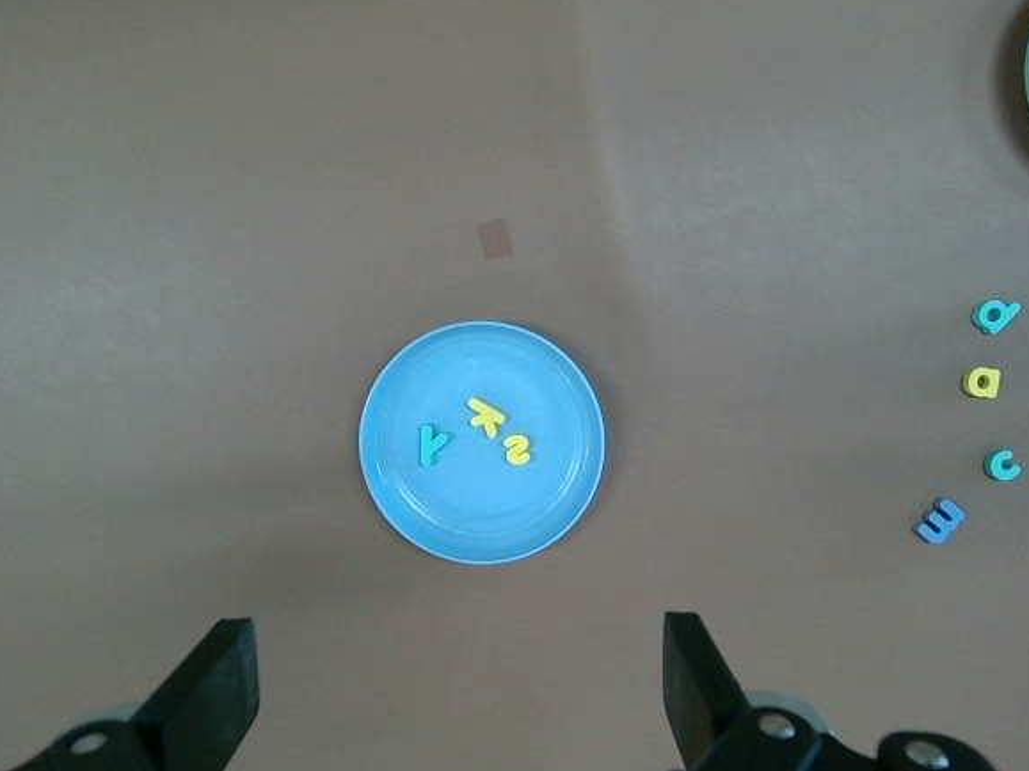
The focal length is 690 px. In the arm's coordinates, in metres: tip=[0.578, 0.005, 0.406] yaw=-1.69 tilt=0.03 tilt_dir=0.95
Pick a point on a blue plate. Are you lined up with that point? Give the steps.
Blue plate: at (484, 421)
Where the gripper would land: (509, 408)
Error right in the image ≈ -0.022 m
Error up in the image ≈ -0.011 m
Image right, in the arm's axes = (cos(yaw), sin(yaw)) = (cos(-1.69), sin(-1.69)) = (-0.119, -0.993)
Image up, in the arm's axes = (-sin(yaw), cos(yaw)) = (0.993, -0.119)
Move = error right × image right + error up × image up = -0.022 × (-0.119, -0.993) + (-0.011) × (0.993, -0.119) = (-0.008, 0.023) m
Goal = tip + move = (0.578, 0.005) + (-0.008, 0.023) = (0.570, 0.028) m
Distance to move = √((-0.008)² + 0.023²) = 0.024 m
Lined up (within 0.02 m)? 0.024 ≥ 0.02, so no
